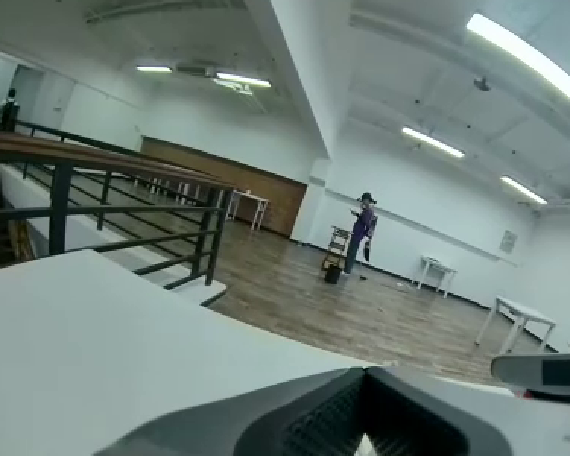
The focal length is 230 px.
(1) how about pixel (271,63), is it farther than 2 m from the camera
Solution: Yes
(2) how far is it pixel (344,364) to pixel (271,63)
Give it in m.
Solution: ~5.08 m
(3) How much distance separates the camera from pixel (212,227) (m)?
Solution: ~4.51 m
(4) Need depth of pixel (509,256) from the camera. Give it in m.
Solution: ~3.88 m
